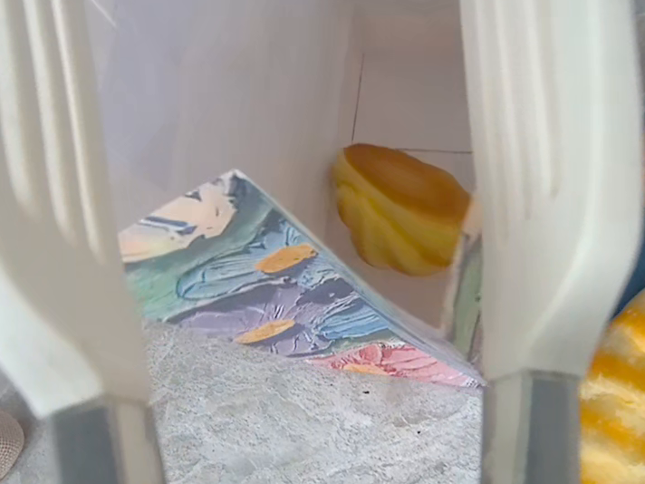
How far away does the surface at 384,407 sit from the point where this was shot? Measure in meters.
Approx. 0.378 m.

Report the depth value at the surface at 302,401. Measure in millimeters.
Approx. 396 mm.

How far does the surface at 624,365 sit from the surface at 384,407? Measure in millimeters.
Approx. 142 mm.

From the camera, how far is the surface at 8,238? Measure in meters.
Approx. 0.060 m.

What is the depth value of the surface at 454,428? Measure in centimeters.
Approx. 36.3 cm.

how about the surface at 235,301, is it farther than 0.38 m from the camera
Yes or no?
No.

